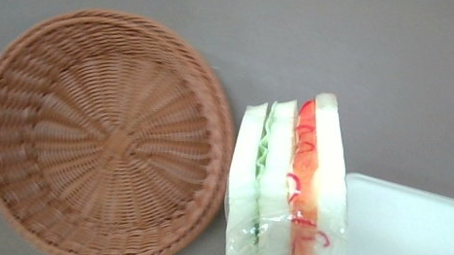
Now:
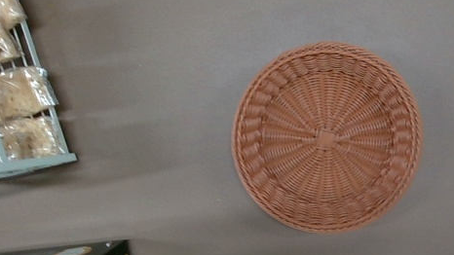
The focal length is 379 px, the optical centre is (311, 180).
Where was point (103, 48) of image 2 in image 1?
out of view
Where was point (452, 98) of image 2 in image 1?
hidden
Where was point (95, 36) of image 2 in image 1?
out of view
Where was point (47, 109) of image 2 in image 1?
out of view
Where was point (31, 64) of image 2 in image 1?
out of view
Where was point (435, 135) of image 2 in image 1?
hidden
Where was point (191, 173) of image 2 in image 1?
out of view
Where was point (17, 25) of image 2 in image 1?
out of view
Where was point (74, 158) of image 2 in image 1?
out of view
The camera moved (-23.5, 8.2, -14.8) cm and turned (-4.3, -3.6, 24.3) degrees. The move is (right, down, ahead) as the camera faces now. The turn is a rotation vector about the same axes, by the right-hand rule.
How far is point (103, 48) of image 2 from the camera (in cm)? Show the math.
Match in image 1: out of view, so can't triangulate
Estimated depth ≈ 60.9 cm
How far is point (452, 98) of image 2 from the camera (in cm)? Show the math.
Match in image 1: hidden, so can't triangulate
Estimated depth ≈ 63.2 cm
